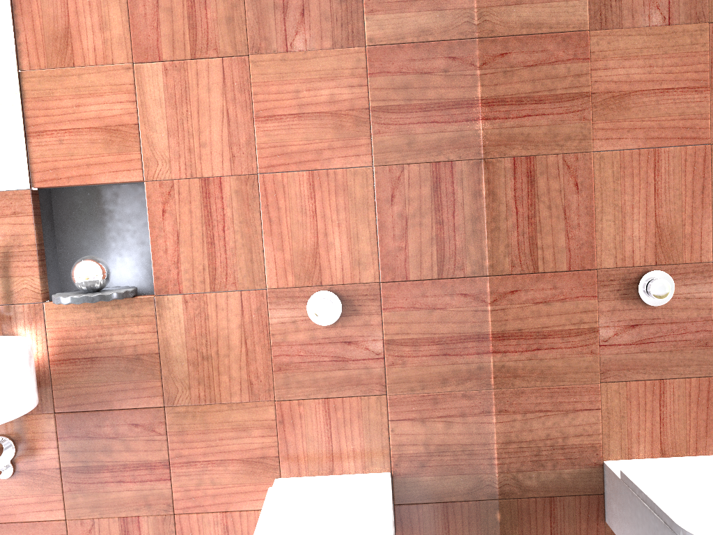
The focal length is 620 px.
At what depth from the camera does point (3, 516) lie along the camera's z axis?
1789mm

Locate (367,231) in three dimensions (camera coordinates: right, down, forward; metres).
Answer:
(0.03, -0.10, 1.69)

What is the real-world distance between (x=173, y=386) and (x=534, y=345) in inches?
40.5

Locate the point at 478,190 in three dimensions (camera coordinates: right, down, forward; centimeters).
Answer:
(33, -21, 167)

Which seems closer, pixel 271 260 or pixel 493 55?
pixel 493 55

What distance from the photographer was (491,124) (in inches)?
59.8

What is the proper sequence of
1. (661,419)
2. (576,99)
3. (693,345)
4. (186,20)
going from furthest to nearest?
(186,20)
(576,99)
(661,419)
(693,345)

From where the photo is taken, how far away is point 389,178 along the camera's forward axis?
1.67m

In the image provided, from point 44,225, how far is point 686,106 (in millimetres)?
1692

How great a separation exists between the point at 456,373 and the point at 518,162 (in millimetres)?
676

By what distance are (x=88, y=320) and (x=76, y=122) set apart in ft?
1.80

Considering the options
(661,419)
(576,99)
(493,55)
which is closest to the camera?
(661,419)

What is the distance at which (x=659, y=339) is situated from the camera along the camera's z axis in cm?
69

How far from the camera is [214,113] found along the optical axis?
66.1 inches

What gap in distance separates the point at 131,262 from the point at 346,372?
2.35 ft

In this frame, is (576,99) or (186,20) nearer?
(576,99)

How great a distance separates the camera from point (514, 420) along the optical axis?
147 centimetres

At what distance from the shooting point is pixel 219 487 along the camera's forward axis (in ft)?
5.80

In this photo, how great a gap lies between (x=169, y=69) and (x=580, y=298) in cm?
126

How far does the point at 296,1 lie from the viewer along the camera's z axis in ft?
5.40

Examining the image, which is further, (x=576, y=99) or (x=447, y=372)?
(x=447, y=372)

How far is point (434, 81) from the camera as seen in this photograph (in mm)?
1649

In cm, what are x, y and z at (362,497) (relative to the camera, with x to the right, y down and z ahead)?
(1, 58, 155)
